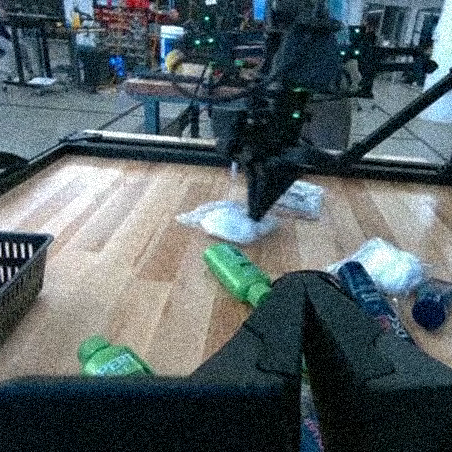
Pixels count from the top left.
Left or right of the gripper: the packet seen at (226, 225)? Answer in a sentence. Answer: The packet seen at (226, 225) is positioned to the gripper's left.
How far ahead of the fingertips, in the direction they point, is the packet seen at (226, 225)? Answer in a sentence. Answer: Measured along the approach axis, the fingertips are short of the packet seen at (226, 225) by 37.5 centimeters.
